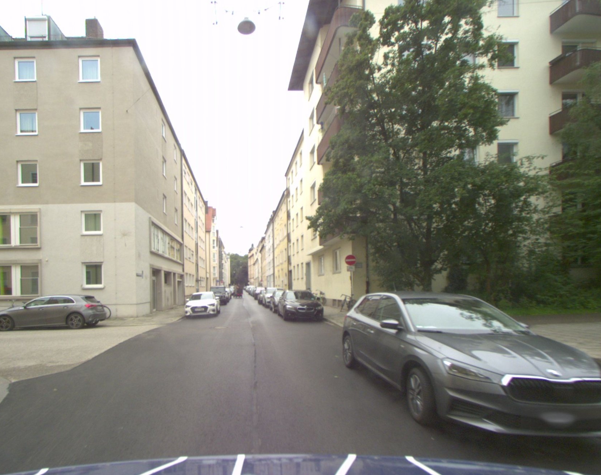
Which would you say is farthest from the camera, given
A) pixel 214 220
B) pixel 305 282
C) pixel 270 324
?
pixel 214 220

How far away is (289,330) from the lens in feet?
40.5

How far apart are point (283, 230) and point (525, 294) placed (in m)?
34.2

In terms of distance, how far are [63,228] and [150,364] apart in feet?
44.4

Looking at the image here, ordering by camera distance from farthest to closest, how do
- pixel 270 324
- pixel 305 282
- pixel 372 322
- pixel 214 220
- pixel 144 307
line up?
1. pixel 214 220
2. pixel 305 282
3. pixel 144 307
4. pixel 270 324
5. pixel 372 322

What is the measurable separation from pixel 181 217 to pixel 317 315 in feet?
66.4

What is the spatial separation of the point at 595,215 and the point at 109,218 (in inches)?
874

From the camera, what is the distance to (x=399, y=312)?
4.82 m

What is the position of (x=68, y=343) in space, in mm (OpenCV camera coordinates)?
(-6987, 3090, 8484)

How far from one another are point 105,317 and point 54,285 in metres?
5.48

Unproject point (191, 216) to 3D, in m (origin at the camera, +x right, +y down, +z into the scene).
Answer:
(-12.40, -2.43, 36.35)

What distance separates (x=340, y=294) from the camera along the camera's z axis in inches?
824

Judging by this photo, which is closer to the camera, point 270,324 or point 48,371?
point 48,371

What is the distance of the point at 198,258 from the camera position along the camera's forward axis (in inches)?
1599

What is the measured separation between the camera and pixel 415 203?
15166 mm

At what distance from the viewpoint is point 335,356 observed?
25.9 ft

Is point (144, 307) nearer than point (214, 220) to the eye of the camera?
Yes

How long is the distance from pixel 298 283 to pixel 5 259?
25781mm

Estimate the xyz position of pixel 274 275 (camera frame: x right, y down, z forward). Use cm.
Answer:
(-523, 717, 6167)

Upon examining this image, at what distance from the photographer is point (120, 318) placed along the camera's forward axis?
613 inches

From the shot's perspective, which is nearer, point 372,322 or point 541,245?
point 372,322

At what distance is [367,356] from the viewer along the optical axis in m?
5.11

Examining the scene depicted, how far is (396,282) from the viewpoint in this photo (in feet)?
63.1
